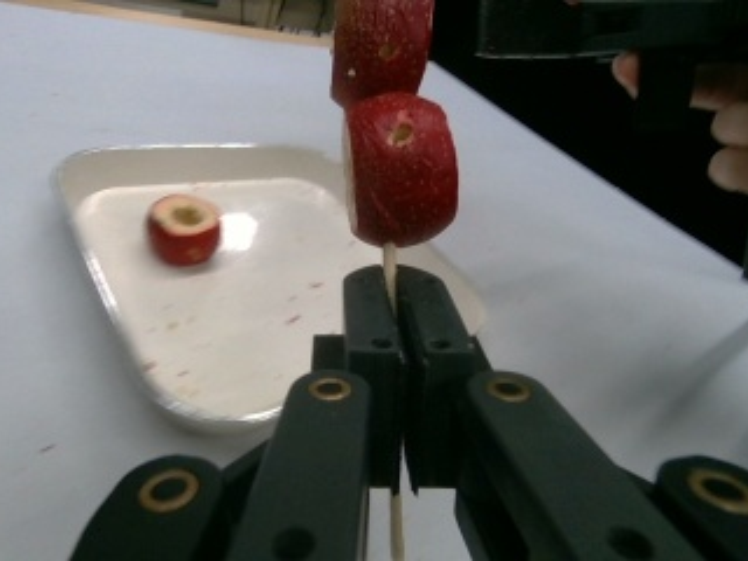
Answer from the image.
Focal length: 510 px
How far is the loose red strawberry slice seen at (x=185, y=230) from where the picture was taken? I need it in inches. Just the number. 7.7
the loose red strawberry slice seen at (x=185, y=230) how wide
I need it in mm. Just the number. 26
